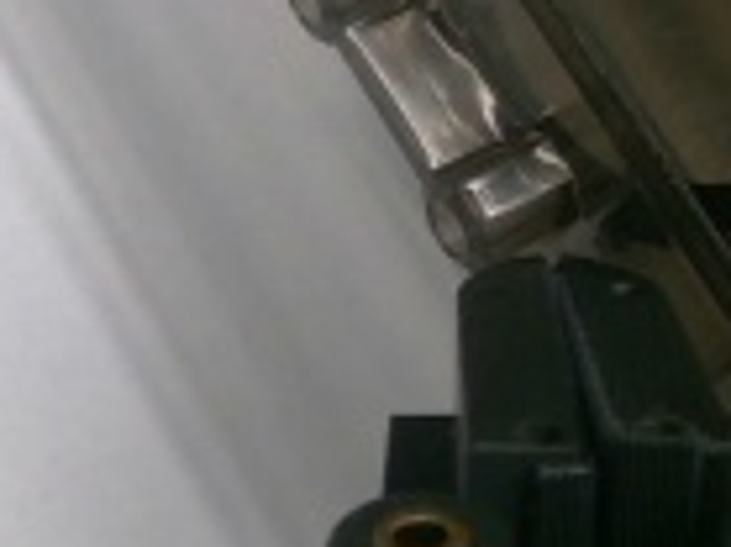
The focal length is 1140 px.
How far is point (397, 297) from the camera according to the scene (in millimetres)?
152

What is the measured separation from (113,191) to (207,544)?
47mm

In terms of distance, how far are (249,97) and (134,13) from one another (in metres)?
0.020

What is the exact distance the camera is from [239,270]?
15.0 centimetres

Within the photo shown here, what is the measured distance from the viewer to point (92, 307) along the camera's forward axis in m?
0.145

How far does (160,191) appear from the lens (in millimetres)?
151

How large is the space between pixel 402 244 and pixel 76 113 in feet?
0.151

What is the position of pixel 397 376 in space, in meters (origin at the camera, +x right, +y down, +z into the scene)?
(0.004, 0.013, 0.148)

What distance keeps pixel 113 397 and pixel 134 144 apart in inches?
1.33

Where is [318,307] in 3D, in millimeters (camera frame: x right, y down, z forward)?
(-6, 4, 150)

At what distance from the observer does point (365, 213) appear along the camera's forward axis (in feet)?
0.510

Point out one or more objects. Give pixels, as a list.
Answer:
- clear drawer handle [428, 92]

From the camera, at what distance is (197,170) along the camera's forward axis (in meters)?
0.153

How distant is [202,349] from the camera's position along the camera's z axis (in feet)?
0.477

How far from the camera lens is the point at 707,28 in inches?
6.75
